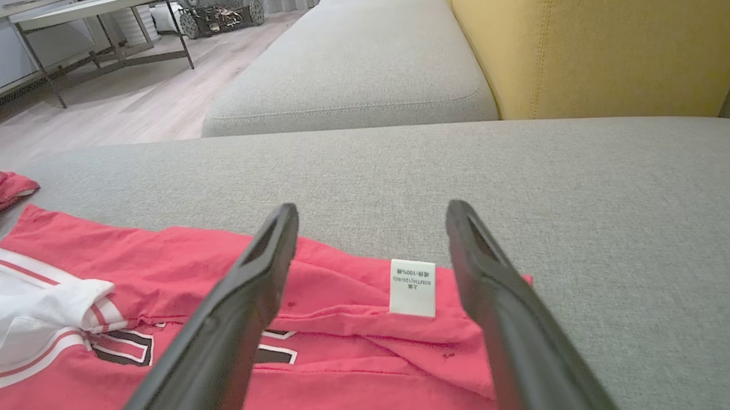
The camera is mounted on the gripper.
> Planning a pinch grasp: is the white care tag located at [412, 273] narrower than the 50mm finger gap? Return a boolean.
True
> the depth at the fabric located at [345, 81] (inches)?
27.2in
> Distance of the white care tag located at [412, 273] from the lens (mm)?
210mm
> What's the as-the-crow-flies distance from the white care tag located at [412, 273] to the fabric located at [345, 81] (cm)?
54.2cm
